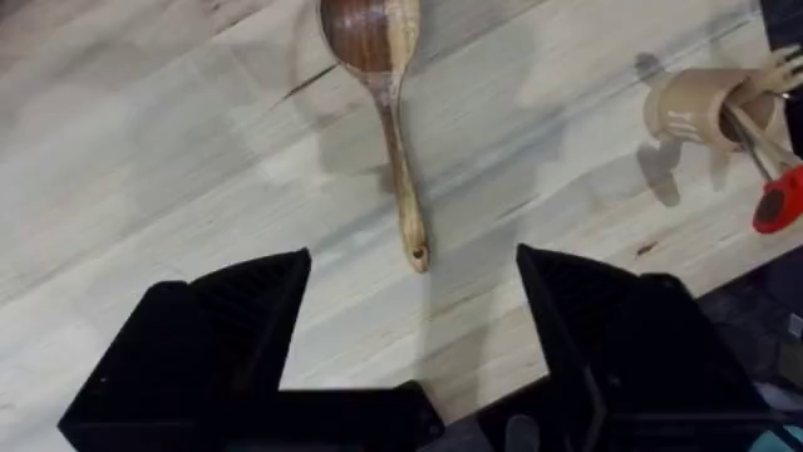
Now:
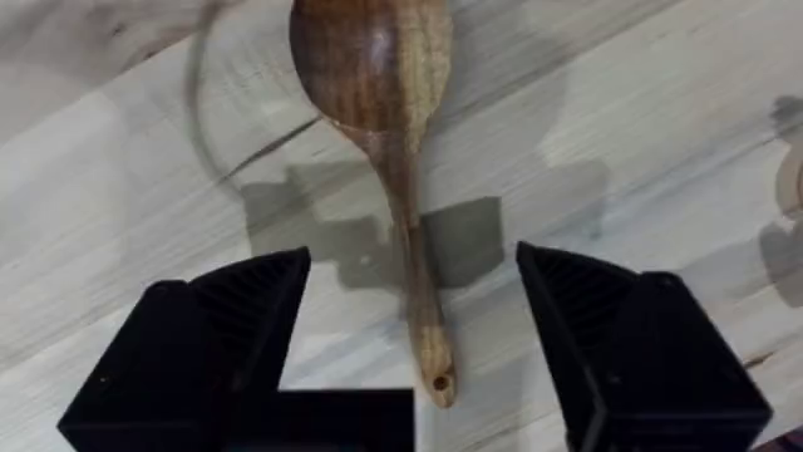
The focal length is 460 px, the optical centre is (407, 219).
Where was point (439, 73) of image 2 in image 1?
[412, 34]
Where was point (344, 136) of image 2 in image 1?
[352, 76]
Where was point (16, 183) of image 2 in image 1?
[146, 106]
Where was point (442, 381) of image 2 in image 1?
[420, 253]
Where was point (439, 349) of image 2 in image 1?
[416, 224]
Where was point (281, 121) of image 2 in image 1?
[313, 67]
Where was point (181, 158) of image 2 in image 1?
[249, 91]
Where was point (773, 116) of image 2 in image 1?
[636, 66]
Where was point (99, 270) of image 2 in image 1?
[193, 167]
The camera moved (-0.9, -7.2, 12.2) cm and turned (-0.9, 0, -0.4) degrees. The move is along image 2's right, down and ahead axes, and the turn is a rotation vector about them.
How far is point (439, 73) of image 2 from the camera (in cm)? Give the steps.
In image 1: (412, 34)
Lens distortion: small
Without the rotation = (412, 34) rotated by (0.9, 0, 0.4) degrees = (413, 26)
Disparity in y = 26 - 73 = -47 px
Pixels from centre = 26 - 219 = -193 px
Depth = (focal length × move down - pixels from centre × move ahead) / disparity = (460 × (-7.2) - (-193) × 12.2) / (-47) = (-3312 - (-2354.6)) / (-47) = -957.4 / (-47) = 20.4 cm
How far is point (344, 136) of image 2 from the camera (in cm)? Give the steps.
In image 1: (352, 76)
Lens distortion: small
Without the rotation = (352, 76) rotated by (0.9, 0, 0.4) degrees = (353, 68)
Disparity in y = 68 - 136 = -68 px
Pixels from centre = 68 - 219 = -151 px
Depth = (focal length × move down - pixels from centre × move ahead) / disparity = (460 × (-7.2) - (-151) × 12.2) / (-68) = (-3312 - (-1842.2)) / (-68) = -1469.8 / (-68) = 21.6 cm
